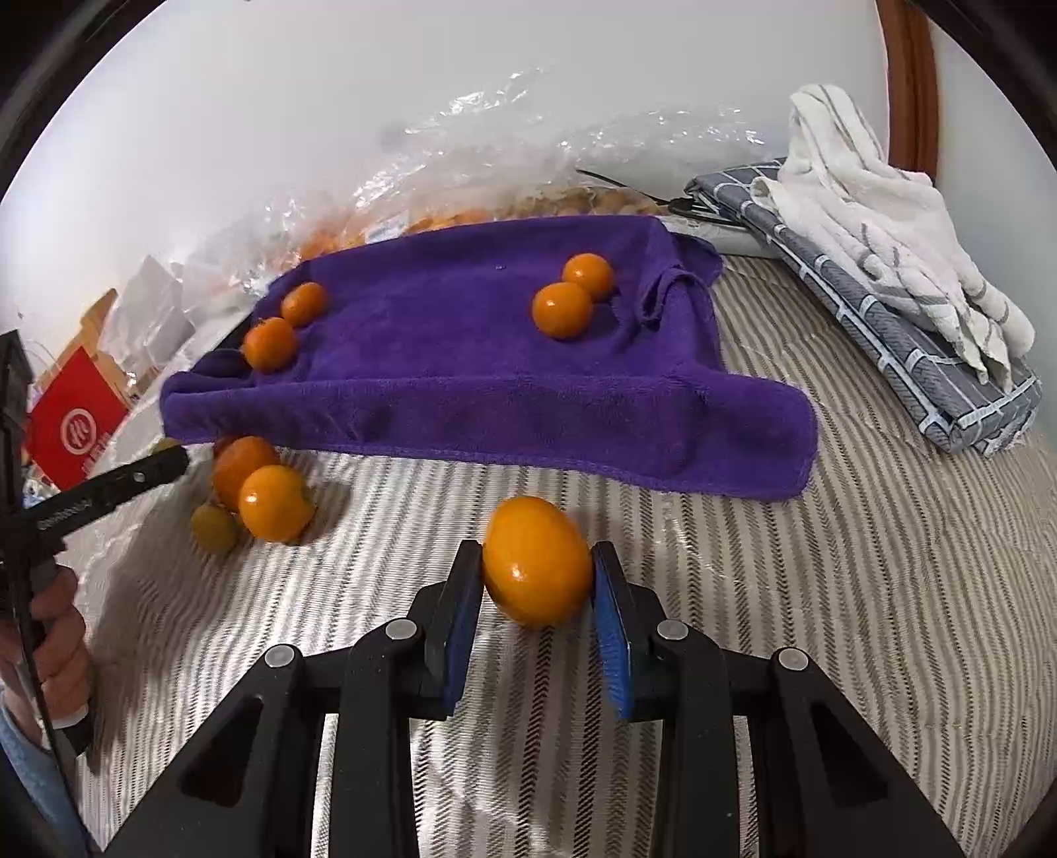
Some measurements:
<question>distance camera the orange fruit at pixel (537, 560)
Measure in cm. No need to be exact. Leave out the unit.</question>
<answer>10</answer>
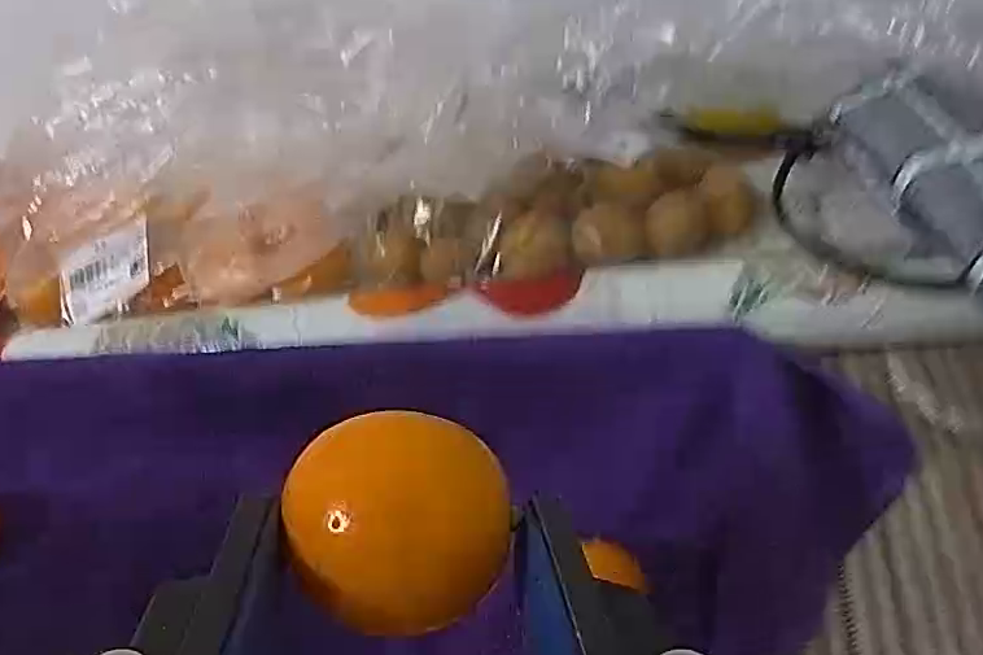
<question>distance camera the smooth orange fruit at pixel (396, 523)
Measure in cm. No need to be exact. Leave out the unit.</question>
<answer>10</answer>
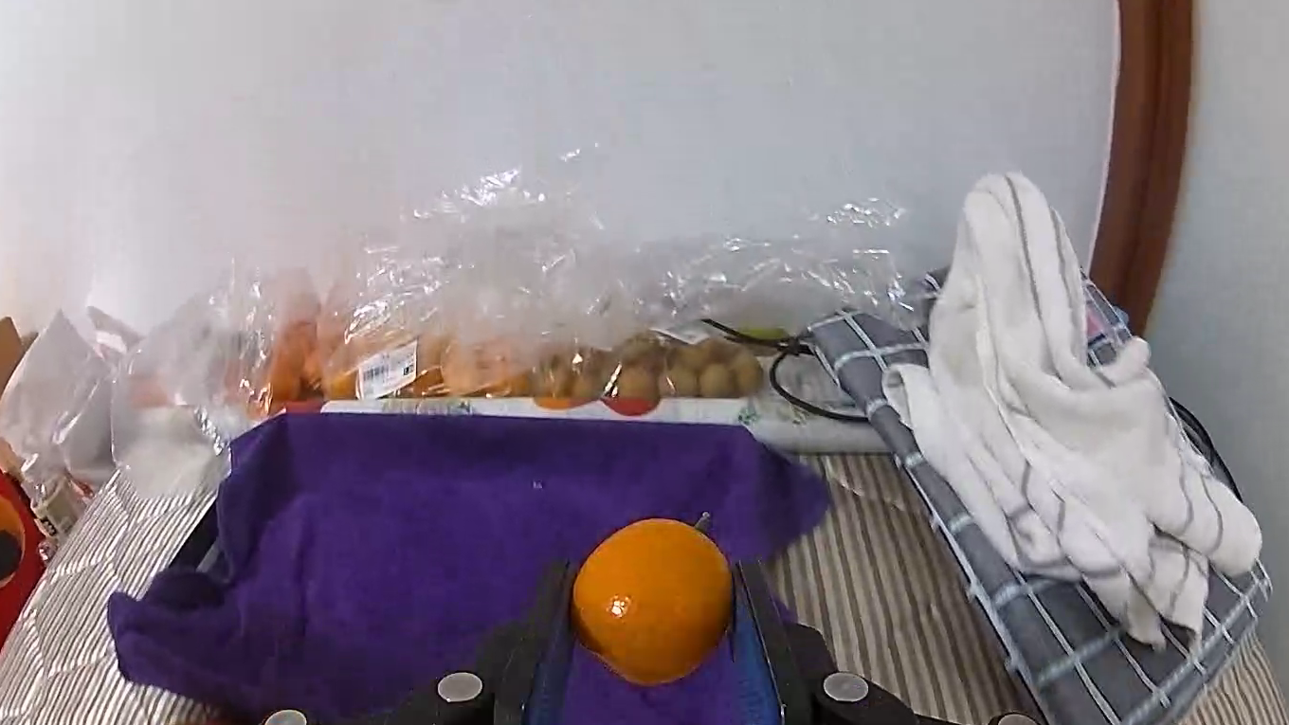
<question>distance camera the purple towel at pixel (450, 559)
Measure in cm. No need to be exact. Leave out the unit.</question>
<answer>30</answer>
